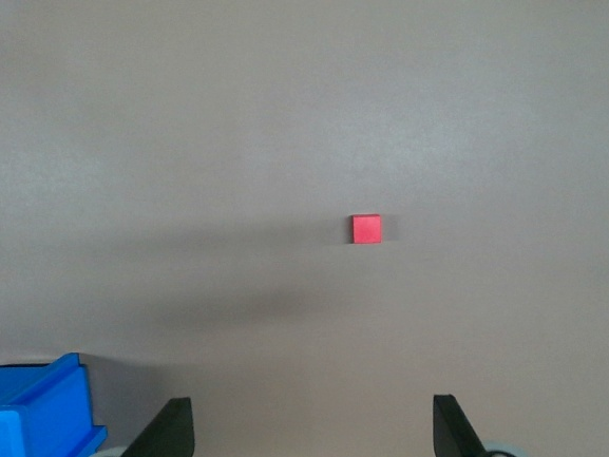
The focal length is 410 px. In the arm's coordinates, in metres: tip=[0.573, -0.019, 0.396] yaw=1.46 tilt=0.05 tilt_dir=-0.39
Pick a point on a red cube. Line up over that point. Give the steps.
Red cube: pixel (366, 226)
Where the gripper would land: (333, 251)
Offset right in the image ≈ 0.044 m
Offset up in the image ≈ 0.037 m
Image right, in the arm's axes = (cos(yaw), sin(yaw)) = (cos(1.46), sin(1.46)) = (0.111, 0.994)
Image up, in the arm's axes = (-sin(yaw), cos(yaw)) = (-0.994, 0.111)
Move = offset right × image right + offset up × image up = 0.044 × (0.111, 0.994) + 0.037 × (-0.994, 0.111) = (-0.032, 0.048) m
Goal = tip + move = (0.573, -0.019) + (-0.032, 0.048) = (0.541, 0.029) m
Distance to move = √((-0.032)² + 0.048²) = 0.058 m
Already lined up (within 0.02 m)? 0.058 ≥ 0.02, so no
